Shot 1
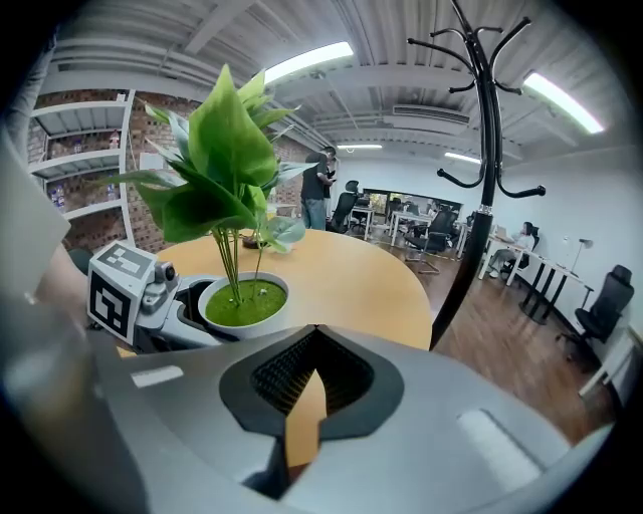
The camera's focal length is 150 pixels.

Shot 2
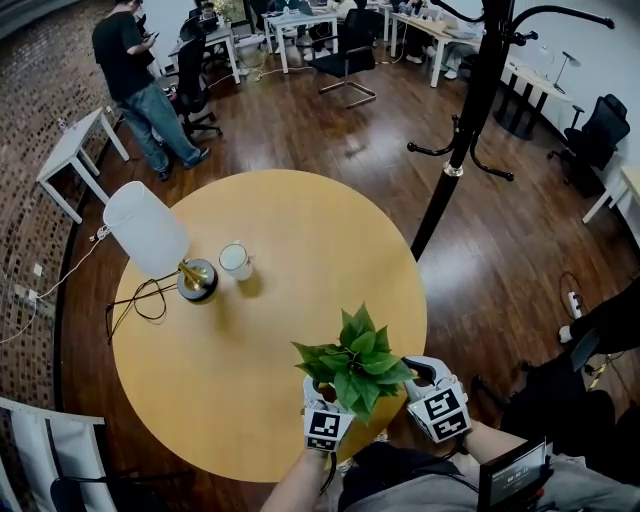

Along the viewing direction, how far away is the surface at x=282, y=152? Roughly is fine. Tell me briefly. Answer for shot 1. 3.2 metres or so.
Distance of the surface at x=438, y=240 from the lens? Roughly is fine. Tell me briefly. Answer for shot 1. Maybe 2.0 metres.
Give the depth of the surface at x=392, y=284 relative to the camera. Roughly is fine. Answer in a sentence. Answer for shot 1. Its depth is about 0.4 metres.
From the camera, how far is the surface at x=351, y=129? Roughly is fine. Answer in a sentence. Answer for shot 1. It's 3.1 metres away.
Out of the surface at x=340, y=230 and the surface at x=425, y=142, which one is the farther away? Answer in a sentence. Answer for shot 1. It would be the surface at x=425, y=142.
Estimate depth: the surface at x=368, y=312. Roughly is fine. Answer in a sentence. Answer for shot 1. I'd say 0.3 metres.
